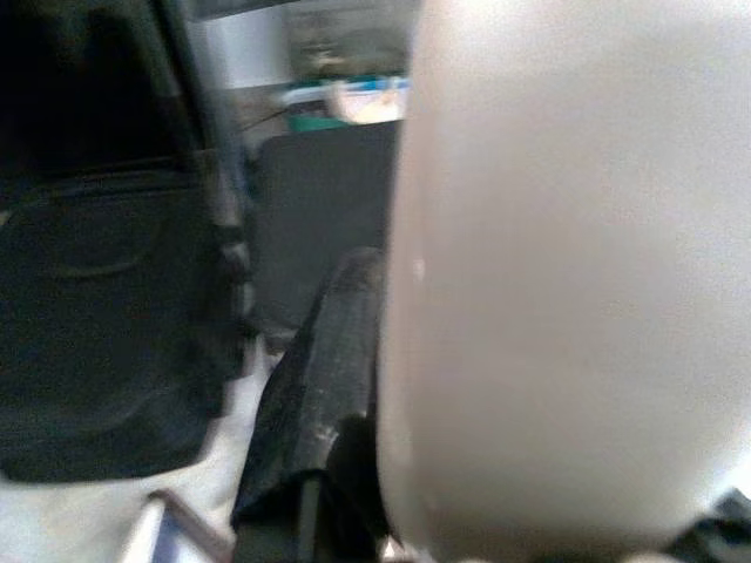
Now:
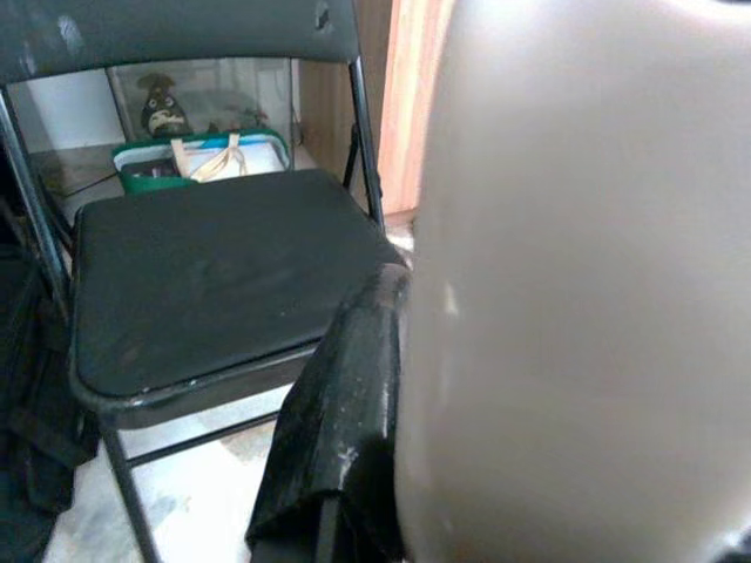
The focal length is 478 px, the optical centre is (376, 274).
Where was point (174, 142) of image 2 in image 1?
[337, 83]
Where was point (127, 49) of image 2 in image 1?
out of view
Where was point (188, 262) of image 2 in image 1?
[359, 204]
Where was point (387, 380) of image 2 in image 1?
moved
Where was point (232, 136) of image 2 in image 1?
[393, 79]
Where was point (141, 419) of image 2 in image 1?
hidden
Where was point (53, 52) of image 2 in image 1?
out of view
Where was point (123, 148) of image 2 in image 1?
[293, 88]
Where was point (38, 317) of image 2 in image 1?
[215, 242]
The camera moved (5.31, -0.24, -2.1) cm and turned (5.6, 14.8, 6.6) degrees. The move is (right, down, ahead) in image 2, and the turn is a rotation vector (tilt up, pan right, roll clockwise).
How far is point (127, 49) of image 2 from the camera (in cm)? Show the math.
In image 1: out of view, so can't triangulate
Estimated depth ≈ 54.1 cm
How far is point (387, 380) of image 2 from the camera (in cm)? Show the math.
In image 1: it moved, so can't triangulate
Estimated depth ≈ 6.7 cm
